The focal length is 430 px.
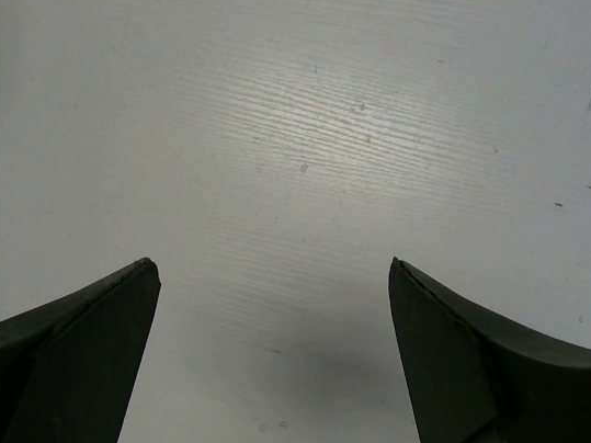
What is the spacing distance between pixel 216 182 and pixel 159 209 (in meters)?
0.047

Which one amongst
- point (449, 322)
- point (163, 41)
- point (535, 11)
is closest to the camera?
point (449, 322)

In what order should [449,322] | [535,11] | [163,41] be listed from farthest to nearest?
1. [163,41]
2. [535,11]
3. [449,322]

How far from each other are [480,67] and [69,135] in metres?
0.295

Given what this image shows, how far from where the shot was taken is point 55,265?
32.4 centimetres

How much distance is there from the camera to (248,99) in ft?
0.983

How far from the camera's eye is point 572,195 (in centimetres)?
27.1

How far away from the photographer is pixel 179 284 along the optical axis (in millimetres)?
310

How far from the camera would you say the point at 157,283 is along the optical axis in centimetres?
15.1

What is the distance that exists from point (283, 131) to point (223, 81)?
0.056m

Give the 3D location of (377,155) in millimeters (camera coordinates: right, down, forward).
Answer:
(55, -44, 288)

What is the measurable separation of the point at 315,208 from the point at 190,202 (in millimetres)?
90

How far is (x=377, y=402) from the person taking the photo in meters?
0.292

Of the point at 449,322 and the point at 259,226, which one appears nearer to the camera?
the point at 449,322

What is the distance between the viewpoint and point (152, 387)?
0.315 metres

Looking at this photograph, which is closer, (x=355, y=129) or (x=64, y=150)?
(x=355, y=129)

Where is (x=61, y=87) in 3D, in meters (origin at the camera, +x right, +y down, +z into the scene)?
(-0.177, -0.101, 0.320)

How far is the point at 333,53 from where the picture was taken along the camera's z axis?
29.1 cm

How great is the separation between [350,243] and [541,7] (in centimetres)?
19.3

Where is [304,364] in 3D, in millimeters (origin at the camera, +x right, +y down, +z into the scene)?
(6, 100, 299)

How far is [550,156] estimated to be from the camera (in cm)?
27.2

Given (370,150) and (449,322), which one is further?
(370,150)

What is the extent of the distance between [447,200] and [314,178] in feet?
0.294
